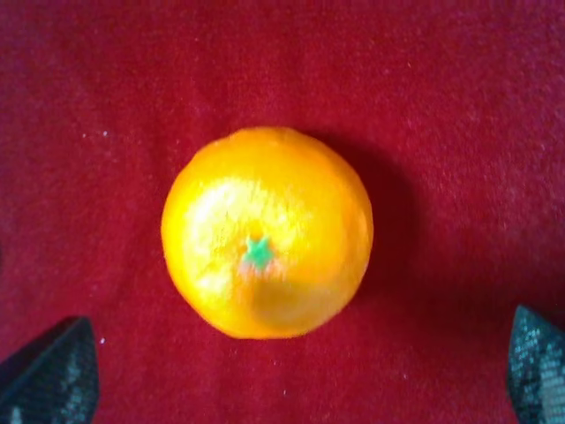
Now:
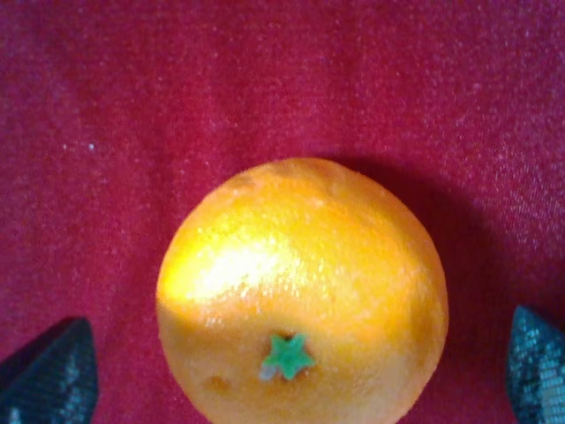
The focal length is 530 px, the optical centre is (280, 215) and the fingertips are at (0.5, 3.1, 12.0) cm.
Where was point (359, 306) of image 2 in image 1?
[305, 211]
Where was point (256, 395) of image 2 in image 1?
[237, 284]
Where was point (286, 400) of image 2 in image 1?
[257, 286]
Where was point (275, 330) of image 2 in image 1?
[248, 235]
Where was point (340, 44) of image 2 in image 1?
[288, 46]
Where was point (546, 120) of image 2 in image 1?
[439, 93]
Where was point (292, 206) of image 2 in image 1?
[256, 147]
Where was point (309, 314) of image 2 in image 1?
[270, 219]
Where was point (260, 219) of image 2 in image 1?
[235, 156]
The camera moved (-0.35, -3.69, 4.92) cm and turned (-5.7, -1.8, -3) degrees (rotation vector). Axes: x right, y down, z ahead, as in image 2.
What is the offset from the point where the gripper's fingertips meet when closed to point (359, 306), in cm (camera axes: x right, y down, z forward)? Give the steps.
Same point in image 1: (305, 211)
Lens distortion: small
Corrected for the turn = (305, 211) rotated by (5.7, 1.8, 3) degrees = (323, 160)
Parallax in y = 160 - 306 = -146 px
Pixels from centre = 160 - 215 = -55 px
Depth = (focal length × move down - pixels from centre × move ahead) / parallax = (530 × (-3.69) - (-55) × 4.92) / (-146) = (-1955.7 - (-270.6)) / (-146) = -1685.1 / (-146) = 11.5 cm
Right of the camera = (x - centre x) × depth / focal length = (359 - 280) × 11.5 / 530 = 1.7 cm
Down from the camera = (y - centre y) × depth / focal length = (306 - 215) × 11.5 / 530 = 2.0 cm
Offset = (right, down, depth) - fingertips = (1.7, 2.0, 11.5) - (0.5, 3.1, 12.0) = (1.2, -1.1, -0.5) cm
Between the fingers? maybe
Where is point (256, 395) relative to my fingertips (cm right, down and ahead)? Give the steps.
Same point in image 1: (237, 284)
Lens distortion: small
Corrected for the turn = (237, 284) rotated by (5.7, 1.8, 3) degrees = (252, 229)
Parallax in y = 229 - 395 = -166 px
Pixels from centre = 229 - 215 = 14 px
Depth = (focal length × move down - pixels from centre × move ahead) / parallax = (530 × (-3.69) - 14 × 4.92) / (-166) = (-1955.7 - 68.88) / (-166) = -2024.58 / (-166) = 12.2 cm
Right of the camera = (x - centre x) × depth / focal length = (256 - 280) × 12.2 / 530 = -0.6 cm
Down from the camera = (y - centre y) × depth / focal length = (395 - 215) × 12.2 / 530 = 4.1 cm
Offset = (right, down, depth) - fingertips = (-0.6, 4.1, 12.2) - (0.5, 3.1, 12.0) = (-1.1, 1.0, 0.2) cm
Between the fingers? maybe
